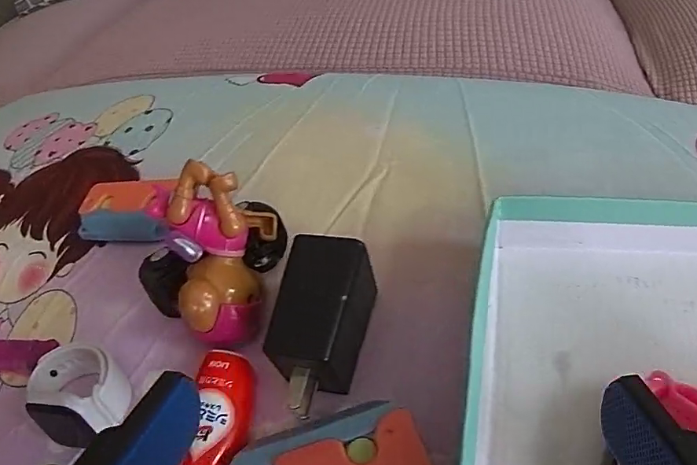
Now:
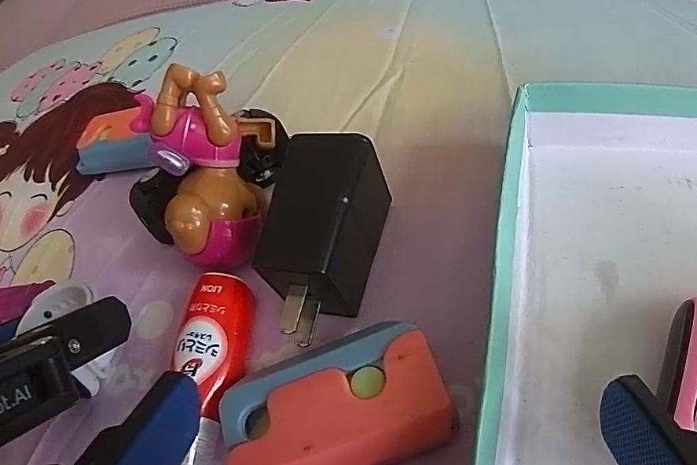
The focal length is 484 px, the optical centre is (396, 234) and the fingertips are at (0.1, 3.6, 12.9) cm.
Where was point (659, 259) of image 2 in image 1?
[608, 348]
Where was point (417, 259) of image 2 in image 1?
[400, 345]
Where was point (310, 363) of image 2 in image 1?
[310, 434]
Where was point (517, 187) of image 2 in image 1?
[488, 288]
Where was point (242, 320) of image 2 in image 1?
[246, 393]
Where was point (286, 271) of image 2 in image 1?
[292, 356]
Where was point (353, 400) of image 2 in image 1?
out of view
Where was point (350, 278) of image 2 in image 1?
[344, 362]
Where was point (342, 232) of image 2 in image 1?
[342, 326]
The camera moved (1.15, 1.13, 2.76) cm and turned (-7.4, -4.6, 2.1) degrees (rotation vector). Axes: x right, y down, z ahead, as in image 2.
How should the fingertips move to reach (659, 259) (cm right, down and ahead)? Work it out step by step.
Same point in image 1: (608, 348)
Lens distortion: too large to triangulate
Estimated depth ≈ 14.8 cm
Right of the camera ≈ 9.0 cm
Down from the camera ≈ 0.8 cm
From the fingertips = (right, down, depth) - fingertips = (9.0, 0.8, 14.8) - (0.1, 3.6, 12.9) = (8.9, -2.8, 1.9) cm
If I closed now, would that point be between the fingertips? no
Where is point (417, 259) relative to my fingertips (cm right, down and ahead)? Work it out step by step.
Same point in image 1: (400, 345)
Lens distortion: small
Without the rotation = (400, 345) rotated by (7.4, 4.6, -2.1) degrees = (441, 280)
Shift in x = 441 - 417 = 24 px
Pixels from centre = 441 - 396 = 45 px
Depth = (focal length · move right - pixels from centre · move ahead) / shift = (484 · 1.15 - 45 · 2.76) / 24 = (556.6 - 124.2) / 24 = 432.4 / 24 = 18.0 cm
Right of the camera = (x - centre x) · depth / focal length = (417 - 396) · 18.0 / 484 = 0.8 cm
Down from the camera = (y - centre y) · depth / focal length = (259 - 234) · 18.0 / 484 = 0.9 cm
From the fingertips = (right, down, depth) - fingertips = (0.8, 0.9, 18.0) - (0.1, 3.6, 12.9) = (0.7, -2.7, 5.1) cm
If I closed now, would that point be between the fingertips? no
